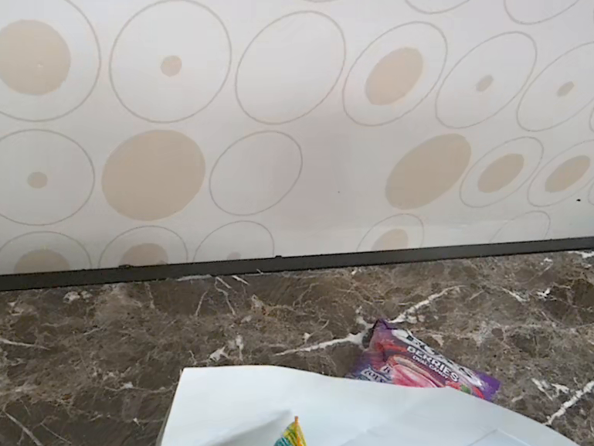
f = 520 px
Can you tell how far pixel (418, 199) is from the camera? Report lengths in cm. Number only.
69.8
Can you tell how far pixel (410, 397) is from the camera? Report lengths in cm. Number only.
23.3
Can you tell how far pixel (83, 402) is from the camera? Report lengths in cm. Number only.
42.1
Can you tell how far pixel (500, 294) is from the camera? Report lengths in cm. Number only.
71.4
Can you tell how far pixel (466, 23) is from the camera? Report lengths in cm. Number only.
53.5
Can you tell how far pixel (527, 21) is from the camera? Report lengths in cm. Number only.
56.1
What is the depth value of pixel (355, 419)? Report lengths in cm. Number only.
22.9
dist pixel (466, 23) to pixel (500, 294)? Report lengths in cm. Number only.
32.9
